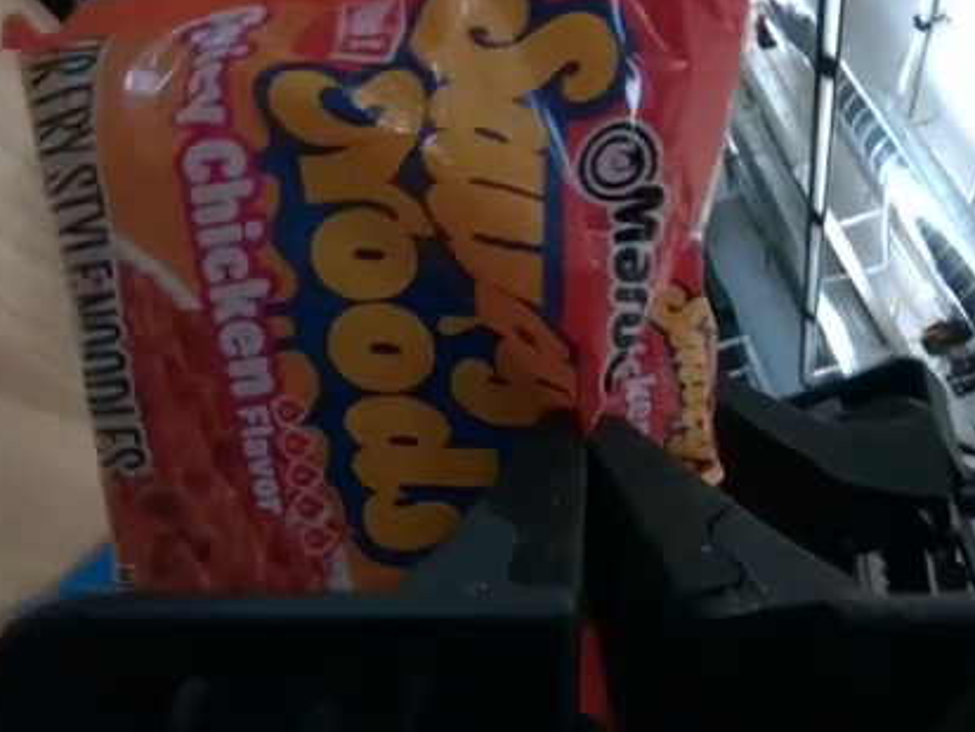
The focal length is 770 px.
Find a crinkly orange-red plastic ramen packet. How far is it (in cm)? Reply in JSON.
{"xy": [378, 126], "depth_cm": 10.3}
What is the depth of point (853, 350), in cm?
481.9
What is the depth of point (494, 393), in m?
0.109
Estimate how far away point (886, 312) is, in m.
4.552
